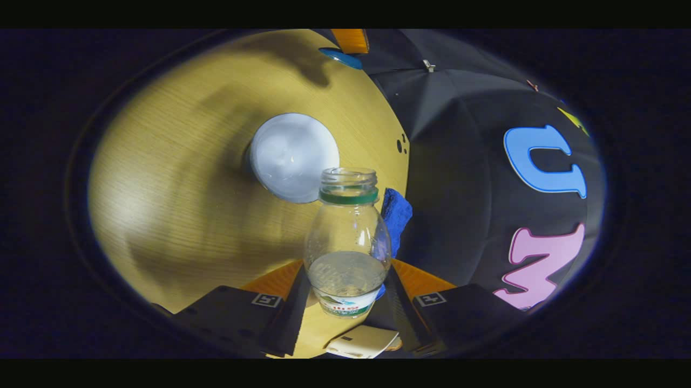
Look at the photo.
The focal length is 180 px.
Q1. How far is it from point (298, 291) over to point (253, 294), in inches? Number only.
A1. 1

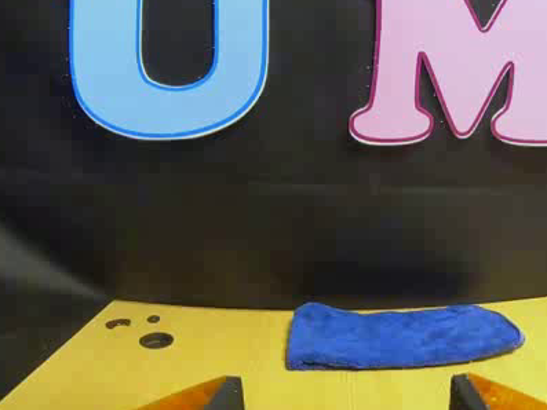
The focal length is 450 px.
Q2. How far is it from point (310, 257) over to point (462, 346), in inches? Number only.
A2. 11

